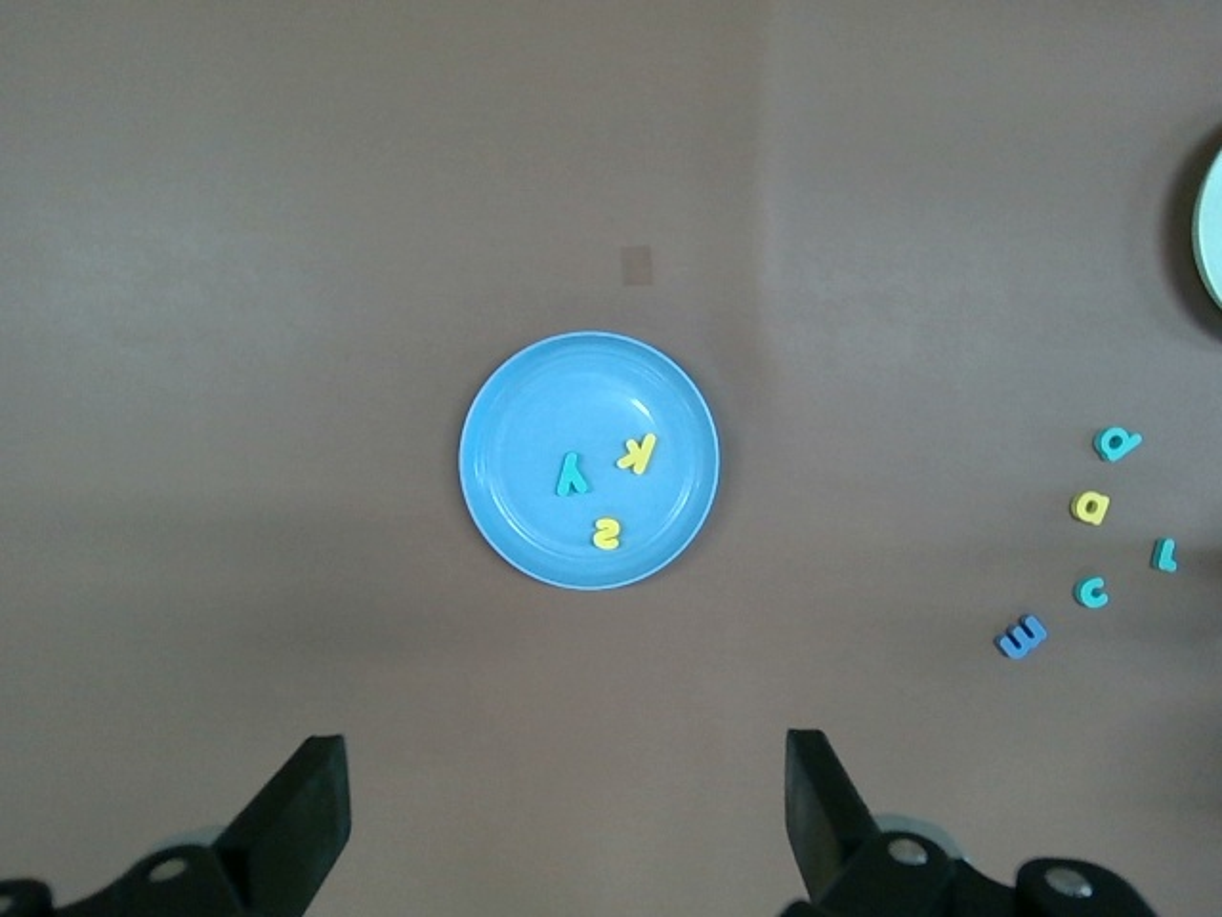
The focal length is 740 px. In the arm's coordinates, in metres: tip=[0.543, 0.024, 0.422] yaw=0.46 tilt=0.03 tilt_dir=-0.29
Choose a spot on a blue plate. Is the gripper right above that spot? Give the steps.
Blue plate: at (583, 507)
Spot straight below the gripper: (591, 486)
Error right in the picture ~ -0.007 m
Error up in the picture ~ -0.017 m
Picture right, in the arm's axes = (cos(yaw), sin(yaw)) = (cos(0.46), sin(0.46)) = (0.896, 0.444)
Picture up, in the arm's axes = (-sin(yaw), cos(yaw)) = (-0.444, 0.896)
Move = error right * picture right + error up * picture up = -0.007 * (0.896, 0.444) + (-0.017) * (-0.444, 0.896) = (0.001, -0.018) m
Target = tip + move = (0.543, 0.024) + (0.001, -0.018) = (0.544, 0.006) m
Length of the move = sqrt(0.001**2 + (-0.018)**2) = 0.018 m
Lined up (within 0.02 m)? 0.018 < 0.02, so yes
